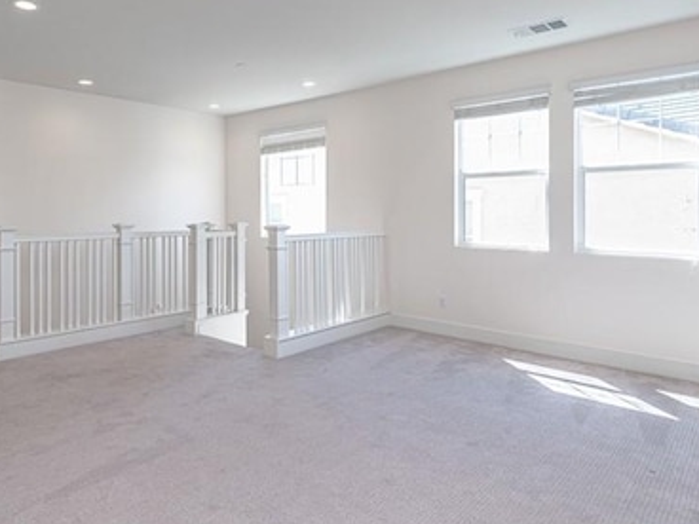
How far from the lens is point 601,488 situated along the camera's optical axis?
2.59 m

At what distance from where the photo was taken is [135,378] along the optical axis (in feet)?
12.4

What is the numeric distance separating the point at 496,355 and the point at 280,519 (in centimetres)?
297

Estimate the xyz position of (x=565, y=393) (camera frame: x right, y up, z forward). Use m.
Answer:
(1.40, -0.86, 3.83)

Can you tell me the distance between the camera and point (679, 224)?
13.9ft

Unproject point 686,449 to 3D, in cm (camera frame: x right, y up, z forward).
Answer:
(170, -94, 306)

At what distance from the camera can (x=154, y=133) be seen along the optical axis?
248 inches

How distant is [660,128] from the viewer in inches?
167

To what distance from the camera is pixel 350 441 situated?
2925 mm

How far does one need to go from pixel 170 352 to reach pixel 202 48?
8.61ft

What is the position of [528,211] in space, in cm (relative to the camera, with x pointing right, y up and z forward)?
(156, 47, 493)

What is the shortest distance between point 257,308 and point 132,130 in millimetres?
2774

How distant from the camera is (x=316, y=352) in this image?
15.3 feet

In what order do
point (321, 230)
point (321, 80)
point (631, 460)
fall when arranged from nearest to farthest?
point (631, 460), point (321, 80), point (321, 230)

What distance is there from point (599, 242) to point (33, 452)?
14.0 ft

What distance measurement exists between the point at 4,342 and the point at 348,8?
3792mm

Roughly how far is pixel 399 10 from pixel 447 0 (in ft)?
1.04

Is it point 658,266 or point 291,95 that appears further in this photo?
point 291,95

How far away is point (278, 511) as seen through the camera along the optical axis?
7.27 feet

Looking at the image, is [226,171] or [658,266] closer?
[658,266]

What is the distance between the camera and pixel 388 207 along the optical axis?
574cm

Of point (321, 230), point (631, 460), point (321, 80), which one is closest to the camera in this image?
point (631, 460)

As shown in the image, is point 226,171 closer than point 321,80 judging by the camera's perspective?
No
